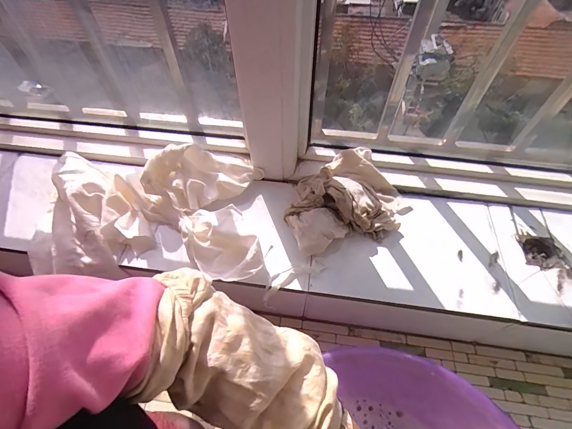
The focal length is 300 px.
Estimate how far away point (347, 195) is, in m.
0.482
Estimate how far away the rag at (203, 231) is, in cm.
50.1
